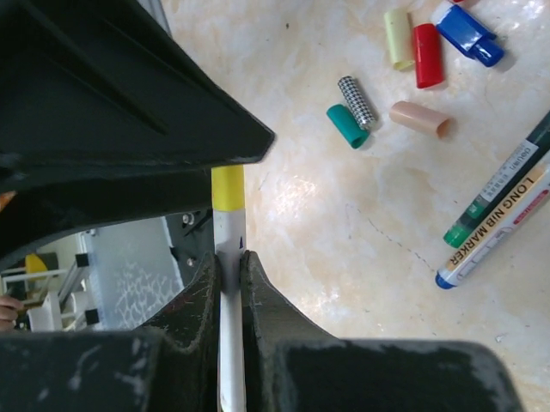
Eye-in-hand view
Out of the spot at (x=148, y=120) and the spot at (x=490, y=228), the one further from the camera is the spot at (x=490, y=228).
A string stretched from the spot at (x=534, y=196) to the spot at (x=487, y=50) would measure 3 in.
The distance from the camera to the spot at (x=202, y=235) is 15 in.
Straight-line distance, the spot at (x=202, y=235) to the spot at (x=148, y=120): 11 in.
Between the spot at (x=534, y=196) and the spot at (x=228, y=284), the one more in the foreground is the spot at (x=228, y=284).
